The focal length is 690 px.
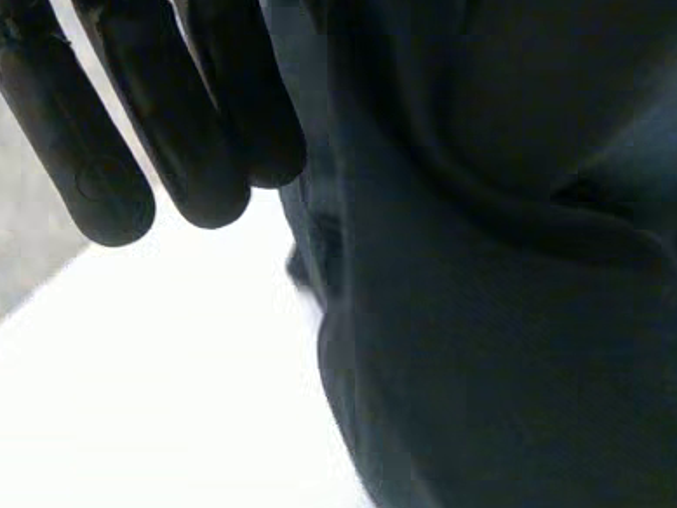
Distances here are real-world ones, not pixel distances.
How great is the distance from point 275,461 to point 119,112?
51.9 centimetres

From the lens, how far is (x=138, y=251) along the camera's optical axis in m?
0.62

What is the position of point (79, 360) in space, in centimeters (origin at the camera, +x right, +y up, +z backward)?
(-18.9, -7.8, -48.9)

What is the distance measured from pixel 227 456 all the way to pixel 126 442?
0.08 metres

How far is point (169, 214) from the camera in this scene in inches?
25.94

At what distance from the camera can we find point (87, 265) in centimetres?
67.0

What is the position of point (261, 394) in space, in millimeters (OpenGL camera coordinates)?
(-39, -71, -346)

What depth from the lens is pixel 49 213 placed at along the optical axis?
679 mm

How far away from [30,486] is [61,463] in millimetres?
22

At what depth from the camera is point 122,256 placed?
629 millimetres

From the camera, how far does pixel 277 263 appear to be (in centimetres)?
45.0

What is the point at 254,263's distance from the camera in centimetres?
46.7

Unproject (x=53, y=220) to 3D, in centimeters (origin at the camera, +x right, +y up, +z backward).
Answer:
(-29.2, 3.5, -68.2)

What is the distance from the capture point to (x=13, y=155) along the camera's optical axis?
653mm

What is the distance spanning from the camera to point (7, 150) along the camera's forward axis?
64.9cm
